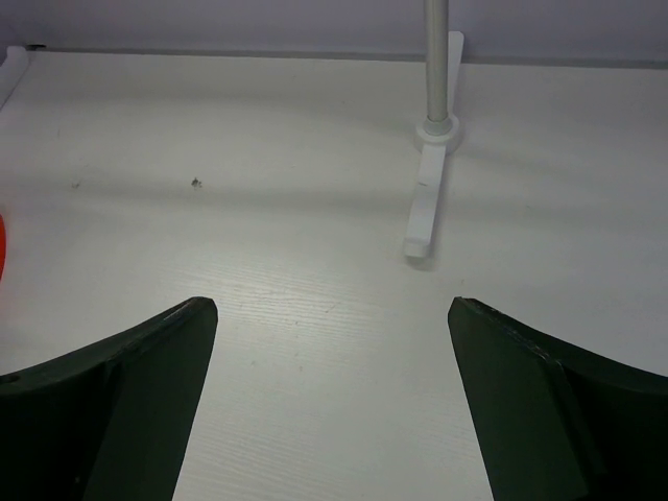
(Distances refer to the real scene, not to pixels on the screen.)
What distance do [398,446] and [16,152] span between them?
0.73 metres

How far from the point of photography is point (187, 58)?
711 mm

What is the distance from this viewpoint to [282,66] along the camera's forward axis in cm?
66.2

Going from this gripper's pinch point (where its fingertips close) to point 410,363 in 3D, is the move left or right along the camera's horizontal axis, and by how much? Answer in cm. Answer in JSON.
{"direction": "right", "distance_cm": 8.2}

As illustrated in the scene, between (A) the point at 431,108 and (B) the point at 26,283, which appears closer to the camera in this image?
(A) the point at 431,108

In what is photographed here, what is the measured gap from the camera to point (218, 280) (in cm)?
50.1

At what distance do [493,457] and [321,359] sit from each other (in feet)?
1.11

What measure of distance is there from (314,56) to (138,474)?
2.222ft

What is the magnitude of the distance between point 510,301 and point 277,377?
0.26 metres

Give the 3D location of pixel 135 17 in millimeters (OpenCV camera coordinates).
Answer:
(-338, -401, 704)

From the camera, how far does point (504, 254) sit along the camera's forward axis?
460mm

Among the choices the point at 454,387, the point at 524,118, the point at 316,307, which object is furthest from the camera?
the point at 524,118

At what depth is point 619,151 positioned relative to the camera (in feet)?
1.63

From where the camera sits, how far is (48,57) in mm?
778

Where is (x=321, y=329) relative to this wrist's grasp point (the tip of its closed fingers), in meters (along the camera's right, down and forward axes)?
(-0.009, 0.068, 0.305)

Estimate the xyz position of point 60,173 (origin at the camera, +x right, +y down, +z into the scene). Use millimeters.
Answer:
(-418, -116, 629)

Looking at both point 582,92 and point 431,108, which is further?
point 582,92

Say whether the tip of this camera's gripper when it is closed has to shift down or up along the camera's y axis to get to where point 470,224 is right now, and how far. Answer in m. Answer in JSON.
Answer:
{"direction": "up", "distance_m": 0.049}

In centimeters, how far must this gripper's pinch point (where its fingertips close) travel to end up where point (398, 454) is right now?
30.1

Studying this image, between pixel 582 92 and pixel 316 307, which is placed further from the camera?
pixel 582 92

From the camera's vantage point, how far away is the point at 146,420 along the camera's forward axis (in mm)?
98

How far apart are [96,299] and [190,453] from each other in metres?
0.23

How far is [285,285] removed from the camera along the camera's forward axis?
485 millimetres

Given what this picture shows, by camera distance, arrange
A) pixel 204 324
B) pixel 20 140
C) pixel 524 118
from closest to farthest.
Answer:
pixel 204 324 → pixel 524 118 → pixel 20 140

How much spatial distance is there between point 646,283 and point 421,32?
0.45m

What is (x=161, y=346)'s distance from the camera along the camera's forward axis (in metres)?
0.11

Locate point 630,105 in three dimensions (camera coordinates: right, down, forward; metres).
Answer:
(0.388, -0.184, 0.524)
